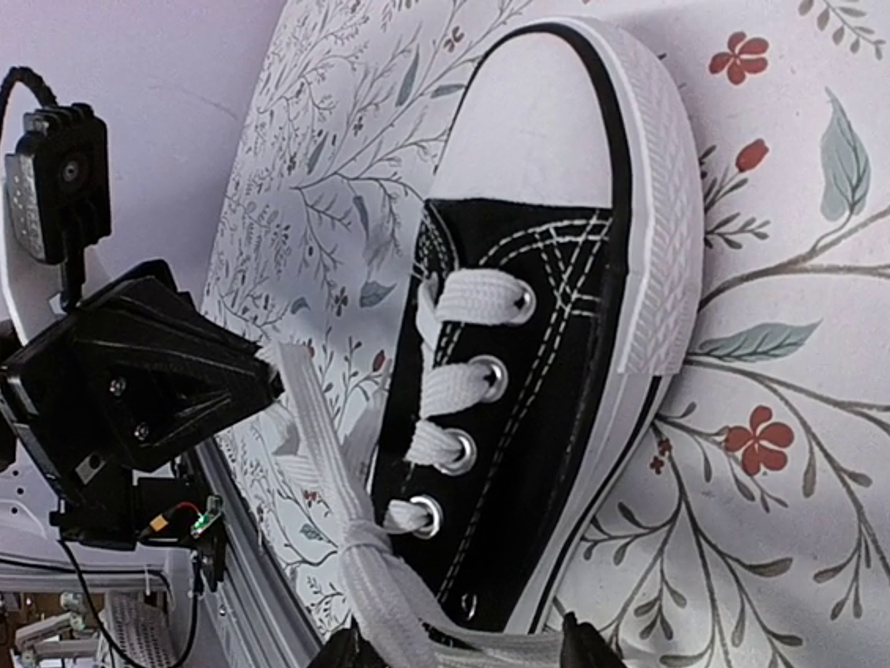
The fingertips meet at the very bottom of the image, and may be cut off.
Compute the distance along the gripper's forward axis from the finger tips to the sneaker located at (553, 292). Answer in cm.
4.1
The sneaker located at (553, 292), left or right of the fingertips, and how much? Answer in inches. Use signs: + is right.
0.7
